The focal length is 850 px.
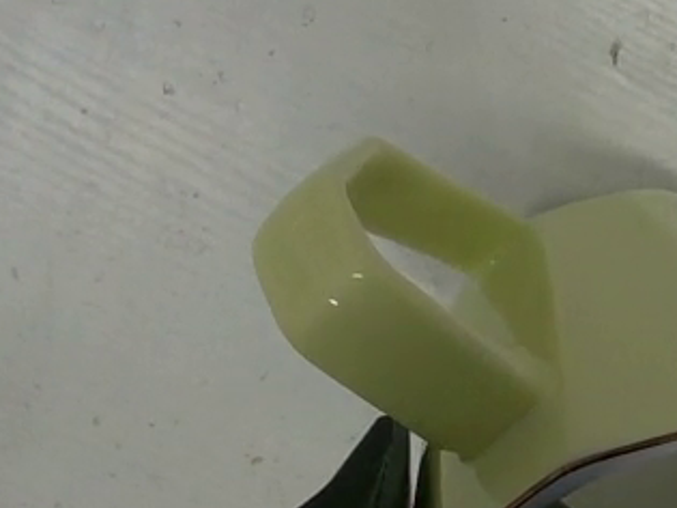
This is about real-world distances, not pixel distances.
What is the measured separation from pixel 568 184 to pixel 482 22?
0.134 feet

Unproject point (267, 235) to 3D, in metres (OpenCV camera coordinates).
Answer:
(-0.008, -0.002, 0.107)

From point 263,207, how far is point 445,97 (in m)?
0.050

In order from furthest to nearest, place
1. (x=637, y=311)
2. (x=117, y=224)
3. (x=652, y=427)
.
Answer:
(x=117, y=224), (x=637, y=311), (x=652, y=427)

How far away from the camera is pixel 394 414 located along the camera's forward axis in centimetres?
9.9

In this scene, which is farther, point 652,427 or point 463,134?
point 463,134

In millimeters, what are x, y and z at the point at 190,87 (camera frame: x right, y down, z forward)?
(-33, -37, 197)

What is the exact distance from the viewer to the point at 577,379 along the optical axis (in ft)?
0.319

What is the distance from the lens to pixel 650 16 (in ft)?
0.572

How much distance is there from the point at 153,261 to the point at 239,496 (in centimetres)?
7.0

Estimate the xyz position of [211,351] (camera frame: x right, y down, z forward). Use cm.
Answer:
(-3.2, 2.5, 22.0)

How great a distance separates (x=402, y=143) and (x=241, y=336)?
2.55 inches

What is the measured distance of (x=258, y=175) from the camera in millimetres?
201

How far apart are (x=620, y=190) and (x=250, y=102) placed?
86 mm

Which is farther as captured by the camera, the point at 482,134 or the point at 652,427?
the point at 482,134

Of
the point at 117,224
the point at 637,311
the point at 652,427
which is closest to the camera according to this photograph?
the point at 652,427

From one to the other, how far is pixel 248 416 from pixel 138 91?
0.086m

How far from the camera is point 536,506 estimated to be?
3.40 inches

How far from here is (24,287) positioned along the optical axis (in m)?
0.222

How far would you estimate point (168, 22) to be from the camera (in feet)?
0.632

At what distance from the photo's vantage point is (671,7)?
0.567 ft

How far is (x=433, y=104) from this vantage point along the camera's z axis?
18.9 cm

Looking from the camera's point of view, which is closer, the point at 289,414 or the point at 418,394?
the point at 418,394
